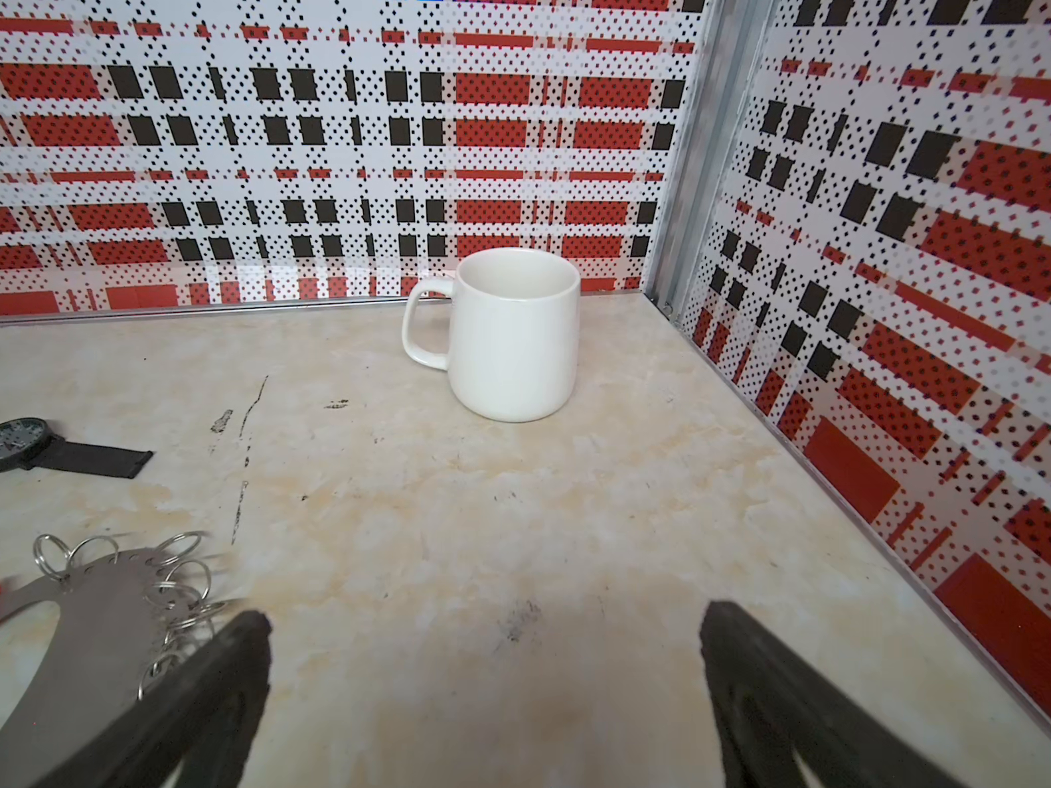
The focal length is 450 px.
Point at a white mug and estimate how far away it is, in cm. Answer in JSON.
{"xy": [513, 338], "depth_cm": 27.0}
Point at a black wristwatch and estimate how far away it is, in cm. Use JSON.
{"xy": [6, 445], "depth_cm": 27.2}
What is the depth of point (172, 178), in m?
0.410
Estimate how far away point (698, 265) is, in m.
0.476
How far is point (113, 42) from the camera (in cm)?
34.8
